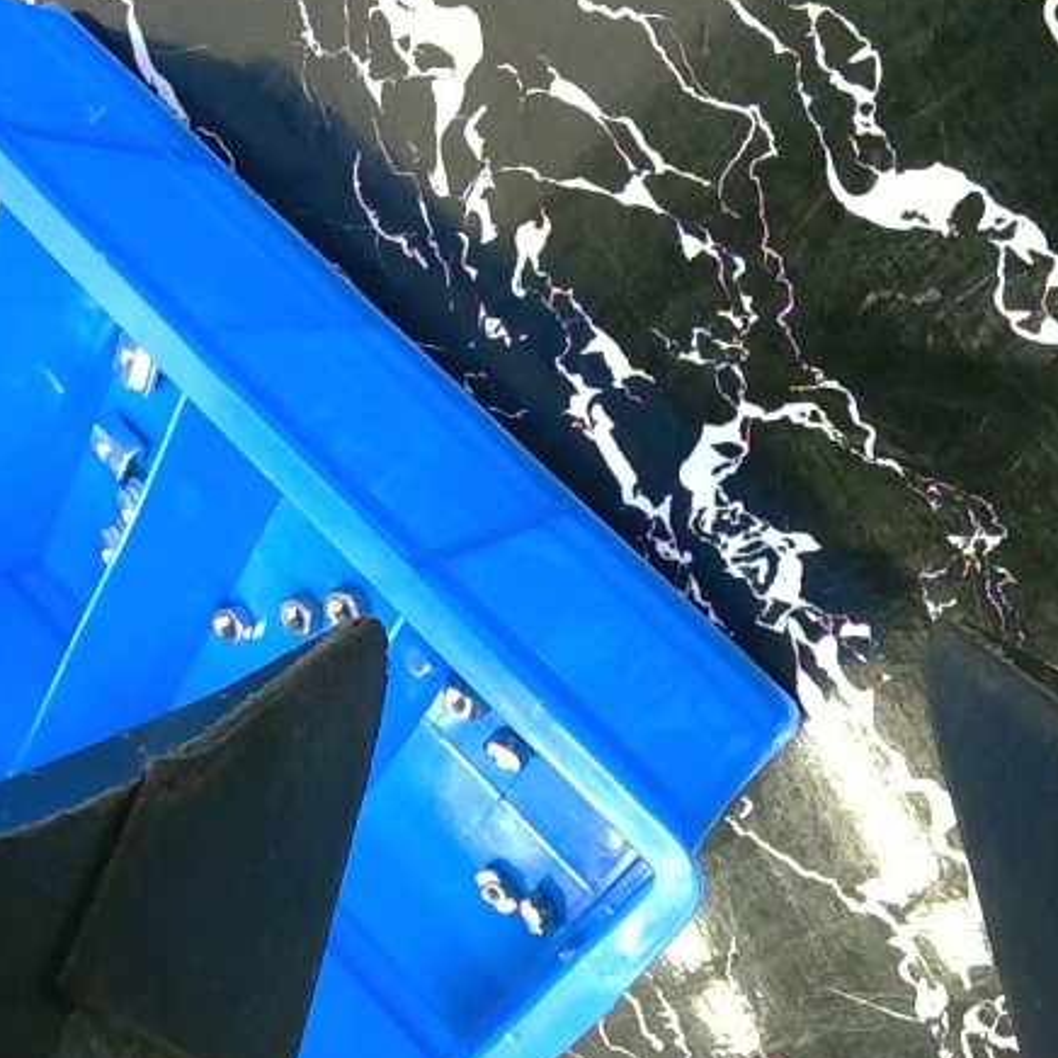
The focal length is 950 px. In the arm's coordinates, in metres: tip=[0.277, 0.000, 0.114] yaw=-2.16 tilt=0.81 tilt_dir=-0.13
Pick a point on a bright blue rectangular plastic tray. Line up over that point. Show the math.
Bright blue rectangular plastic tray: pixel (316, 462)
Going straight down, the gripper lands at: (828, 535)
Offset right in the picture ≈ -0.086 m
Offset up in the picture ≈ 0.024 m
Picture right, in the arm's axes = (cos(yaw), sin(yaw)) = (cos(-2.16), sin(-2.16)) = (-0.556, -0.831)
Picture up, in the arm's axes = (-sin(yaw), cos(yaw)) = (0.831, -0.556)
Move = offset right × picture right + offset up × picture up = -0.086 × (-0.556, -0.831) + 0.024 × (0.831, -0.556) = (0.068, 0.058) m
Goal = tip + move = (0.277, 0.000) + (0.068, 0.058) = (0.345, 0.058) m
Length of the move = √(0.068² + 0.058²) = 0.089 m
Lined up before moving (within 0.02 m)? 0.089 ≥ 0.02, so no
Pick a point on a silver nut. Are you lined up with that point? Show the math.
Silver nut: pixel (299, 612)
Going straight down, the gripper lands at: (828, 535)
Offset right in the picture ≈ -0.171 m
Offset up in the picture ≈ -0.035 m
Picture right, in the arm's axes = (cos(yaw), sin(yaw)) = (cos(-2.16), sin(-2.16)) = (-0.556, -0.831)
Picture up, in the arm's axes = (-sin(yaw), cos(yaw)) = (0.831, -0.556)
Move = offset right × picture right + offset up × picture up = -0.171 × (-0.556, -0.831) + (-0.035) × (0.831, -0.556) = (0.066, 0.162) m
Goal = tip + move = (0.277, 0.000) + (0.066, 0.162) = (0.343, 0.162) m
Length of the move = √(0.066² + 0.162²) = 0.175 m
Lined up (within 0.02 m)? 0.175 ≥ 0.02, so no
